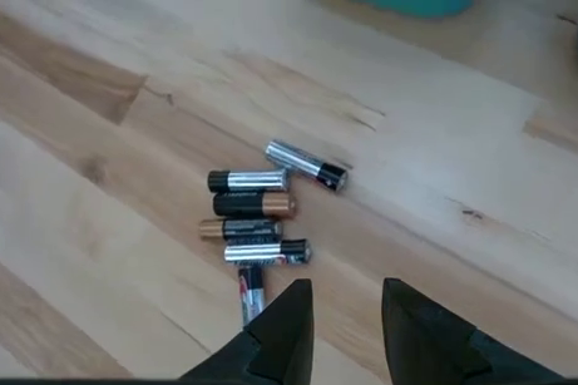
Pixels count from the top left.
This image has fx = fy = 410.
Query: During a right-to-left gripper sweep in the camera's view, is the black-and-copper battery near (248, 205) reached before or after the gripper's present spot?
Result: After.
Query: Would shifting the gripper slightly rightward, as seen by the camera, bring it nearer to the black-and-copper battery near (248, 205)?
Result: No.
